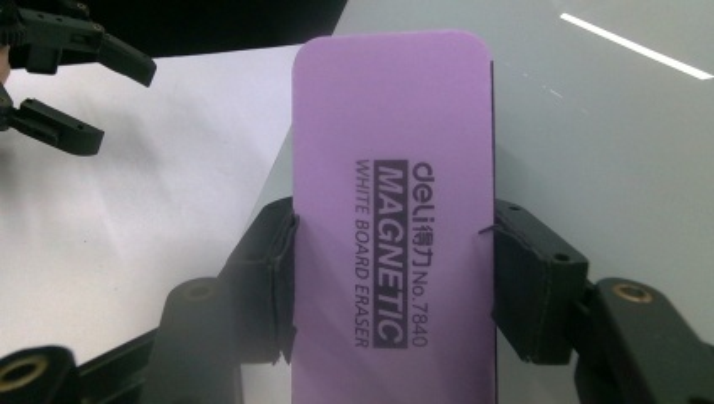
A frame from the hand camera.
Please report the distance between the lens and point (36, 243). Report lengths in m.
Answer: about 0.24 m
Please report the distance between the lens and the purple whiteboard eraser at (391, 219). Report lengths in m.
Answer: about 0.09 m
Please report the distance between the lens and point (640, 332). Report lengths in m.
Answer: about 0.06 m
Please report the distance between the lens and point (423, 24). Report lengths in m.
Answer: about 0.15 m
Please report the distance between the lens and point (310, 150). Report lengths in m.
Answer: about 0.09 m
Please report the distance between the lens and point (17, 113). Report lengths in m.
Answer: about 0.20 m
